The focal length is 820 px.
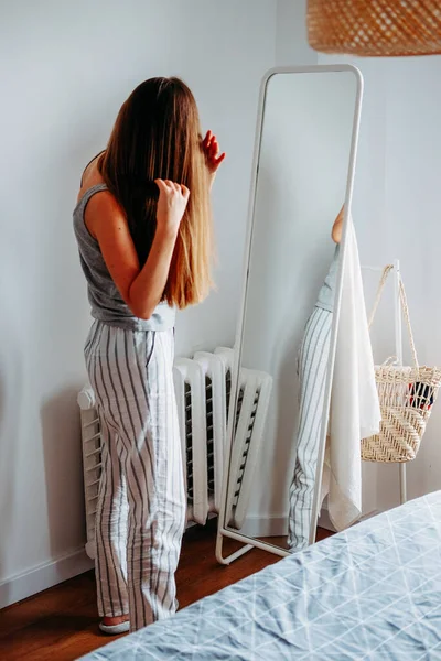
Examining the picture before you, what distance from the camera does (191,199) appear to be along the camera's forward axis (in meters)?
1.99

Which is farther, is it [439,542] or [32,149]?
[32,149]

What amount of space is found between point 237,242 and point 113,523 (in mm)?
1109

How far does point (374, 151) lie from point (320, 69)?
537 millimetres

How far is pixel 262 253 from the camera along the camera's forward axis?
250cm

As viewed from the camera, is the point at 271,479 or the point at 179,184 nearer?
the point at 179,184

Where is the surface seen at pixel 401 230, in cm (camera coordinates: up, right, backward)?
(34, 61, -277)

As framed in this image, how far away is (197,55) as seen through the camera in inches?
103

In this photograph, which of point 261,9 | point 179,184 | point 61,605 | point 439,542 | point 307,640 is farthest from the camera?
point 261,9

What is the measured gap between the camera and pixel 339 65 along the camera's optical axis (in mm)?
2293

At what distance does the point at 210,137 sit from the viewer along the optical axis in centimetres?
206

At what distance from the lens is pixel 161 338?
2037 mm

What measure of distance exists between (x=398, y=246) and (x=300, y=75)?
0.71 m

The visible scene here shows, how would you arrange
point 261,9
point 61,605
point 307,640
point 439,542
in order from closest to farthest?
1. point 307,640
2. point 439,542
3. point 61,605
4. point 261,9

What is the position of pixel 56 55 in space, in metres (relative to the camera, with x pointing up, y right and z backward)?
(0.74, -0.44, -2.21)

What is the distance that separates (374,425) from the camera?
2.46 metres

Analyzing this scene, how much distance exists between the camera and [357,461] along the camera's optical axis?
2.44 metres

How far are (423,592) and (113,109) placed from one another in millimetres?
1633

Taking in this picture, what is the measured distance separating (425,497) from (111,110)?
4.59 ft

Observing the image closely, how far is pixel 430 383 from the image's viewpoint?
2490 millimetres

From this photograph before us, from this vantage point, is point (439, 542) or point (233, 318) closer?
point (439, 542)

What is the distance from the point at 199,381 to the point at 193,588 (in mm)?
626

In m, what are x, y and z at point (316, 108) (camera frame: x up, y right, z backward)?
(0.64, 0.28, -2.37)
